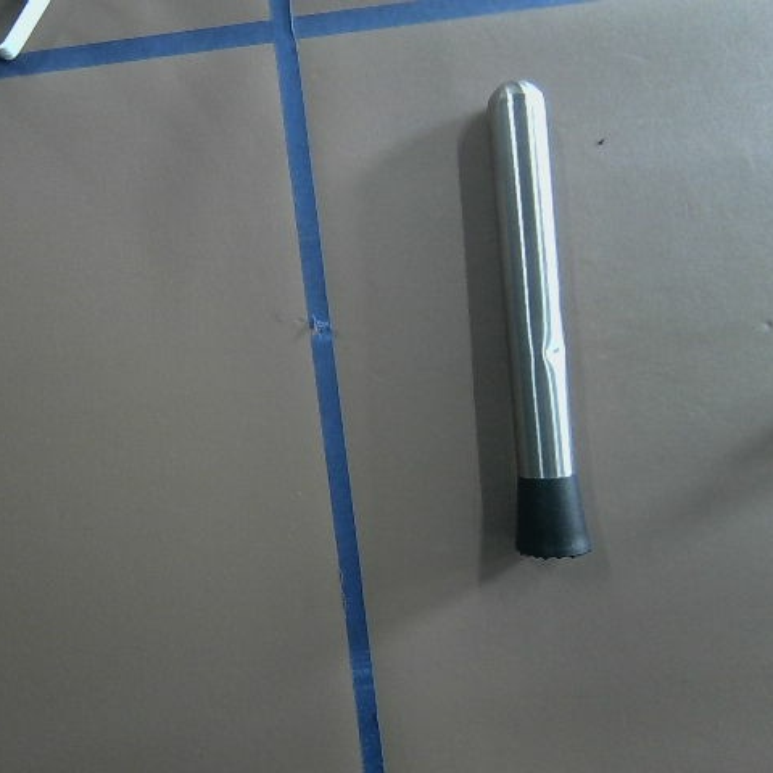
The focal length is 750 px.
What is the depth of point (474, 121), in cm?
33.8
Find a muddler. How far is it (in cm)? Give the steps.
Location: (538, 387)
Edge pixels: (506, 84), (554, 558)
Size in the image = √((554 - 506)² + (558 - 84)²) = 476 px
True size ≈ 20.8 cm
Depth = focal length × true size / size in the image = 750 × 20.8 / 476 = 32.8 cm
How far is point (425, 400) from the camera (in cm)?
34.8
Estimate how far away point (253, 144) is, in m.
0.339
